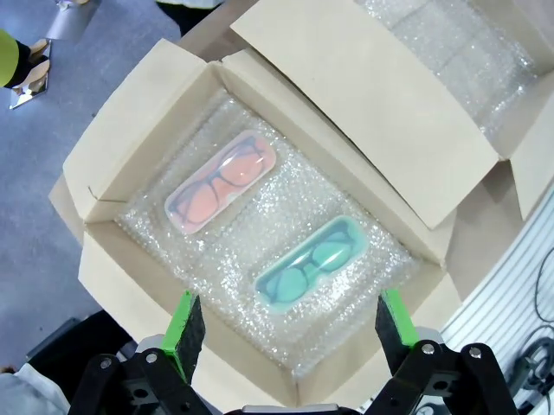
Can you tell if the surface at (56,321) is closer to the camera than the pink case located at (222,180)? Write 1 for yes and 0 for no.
0

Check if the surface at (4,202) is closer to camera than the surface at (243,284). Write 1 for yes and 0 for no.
0

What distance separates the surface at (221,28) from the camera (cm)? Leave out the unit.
41.7

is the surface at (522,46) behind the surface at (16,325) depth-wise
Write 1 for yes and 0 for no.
0

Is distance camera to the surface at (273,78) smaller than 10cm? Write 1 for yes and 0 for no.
0

